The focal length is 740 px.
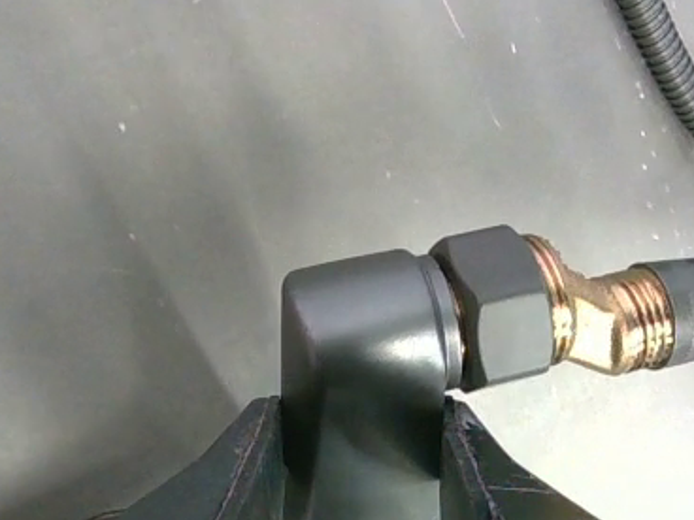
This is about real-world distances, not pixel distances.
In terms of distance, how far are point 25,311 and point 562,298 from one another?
130mm

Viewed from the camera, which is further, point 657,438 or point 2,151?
point 657,438

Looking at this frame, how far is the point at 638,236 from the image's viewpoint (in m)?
0.29

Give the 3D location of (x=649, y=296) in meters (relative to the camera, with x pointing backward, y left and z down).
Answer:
(-0.135, -0.056, 0.007)

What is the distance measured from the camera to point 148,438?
202 mm

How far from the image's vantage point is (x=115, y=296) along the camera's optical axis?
7.66 inches

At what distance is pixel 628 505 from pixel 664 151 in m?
0.15

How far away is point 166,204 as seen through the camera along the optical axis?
0.20 m

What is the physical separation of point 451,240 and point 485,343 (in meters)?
0.02

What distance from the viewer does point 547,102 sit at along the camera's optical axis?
0.26 meters

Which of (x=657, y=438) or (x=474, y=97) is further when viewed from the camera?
(x=657, y=438)

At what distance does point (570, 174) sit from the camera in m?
0.27

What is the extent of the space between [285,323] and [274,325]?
0.09 metres

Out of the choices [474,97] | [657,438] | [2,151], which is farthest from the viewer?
[657,438]

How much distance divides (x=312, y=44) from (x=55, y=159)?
7.8 centimetres

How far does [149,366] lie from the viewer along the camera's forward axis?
0.20m

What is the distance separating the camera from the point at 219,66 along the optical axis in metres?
0.20

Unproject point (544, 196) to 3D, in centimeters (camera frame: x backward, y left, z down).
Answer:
(-26.6, -7.1, -2.2)

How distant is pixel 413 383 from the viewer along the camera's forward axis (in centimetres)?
12.4

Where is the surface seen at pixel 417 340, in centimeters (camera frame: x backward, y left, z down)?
(-12.3, -1.2, 1.4)

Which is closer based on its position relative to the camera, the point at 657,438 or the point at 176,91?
the point at 176,91

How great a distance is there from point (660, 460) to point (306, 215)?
0.684 feet

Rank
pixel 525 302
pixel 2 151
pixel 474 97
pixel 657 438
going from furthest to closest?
pixel 657 438, pixel 474 97, pixel 2 151, pixel 525 302
